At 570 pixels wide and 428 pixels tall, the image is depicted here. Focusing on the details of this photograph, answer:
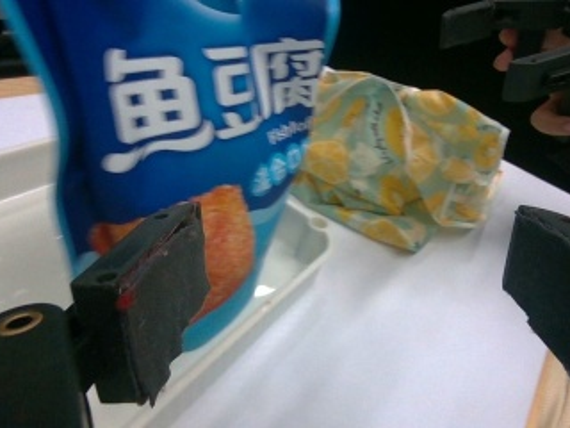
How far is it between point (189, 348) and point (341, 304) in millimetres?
107

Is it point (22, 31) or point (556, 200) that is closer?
point (22, 31)

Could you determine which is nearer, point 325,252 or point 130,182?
point 130,182

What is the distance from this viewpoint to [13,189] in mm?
281

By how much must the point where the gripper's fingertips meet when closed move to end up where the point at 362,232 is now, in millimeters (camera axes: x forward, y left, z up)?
(224, -48, -9)

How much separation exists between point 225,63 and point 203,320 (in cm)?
13.2

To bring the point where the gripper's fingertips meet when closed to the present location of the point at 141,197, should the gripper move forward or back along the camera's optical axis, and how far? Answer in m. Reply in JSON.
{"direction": "forward", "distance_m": 0.037}

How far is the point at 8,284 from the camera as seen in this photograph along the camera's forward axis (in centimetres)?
23.7

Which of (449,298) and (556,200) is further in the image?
(556,200)

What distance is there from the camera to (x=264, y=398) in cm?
21.3

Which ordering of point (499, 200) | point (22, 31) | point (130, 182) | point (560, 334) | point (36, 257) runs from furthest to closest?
1. point (499, 200)
2. point (36, 257)
3. point (130, 182)
4. point (22, 31)
5. point (560, 334)

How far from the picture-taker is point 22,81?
46.2cm

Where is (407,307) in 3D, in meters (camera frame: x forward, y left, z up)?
(0.283, -0.092, -0.070)

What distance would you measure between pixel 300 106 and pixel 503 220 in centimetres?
31.6

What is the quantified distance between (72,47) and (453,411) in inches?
10.22

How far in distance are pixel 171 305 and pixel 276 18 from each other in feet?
0.444

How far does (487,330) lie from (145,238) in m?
0.281

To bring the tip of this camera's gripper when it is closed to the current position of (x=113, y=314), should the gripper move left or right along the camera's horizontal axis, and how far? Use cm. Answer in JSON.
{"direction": "left", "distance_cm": 4.9}

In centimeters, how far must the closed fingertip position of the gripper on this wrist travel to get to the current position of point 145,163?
8.2

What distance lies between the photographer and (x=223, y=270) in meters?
0.202

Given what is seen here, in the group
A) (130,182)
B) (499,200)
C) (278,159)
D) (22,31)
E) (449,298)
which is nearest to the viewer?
(22,31)

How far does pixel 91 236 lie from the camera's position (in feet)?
0.490

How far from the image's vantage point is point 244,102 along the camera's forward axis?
0.168 metres

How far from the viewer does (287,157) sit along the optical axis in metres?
0.208

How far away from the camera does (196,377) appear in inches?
7.68

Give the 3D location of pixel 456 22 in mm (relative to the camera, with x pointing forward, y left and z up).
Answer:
(270, -125, 140)

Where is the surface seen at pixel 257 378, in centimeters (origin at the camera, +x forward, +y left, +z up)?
(22.1, 1.5, -9.3)
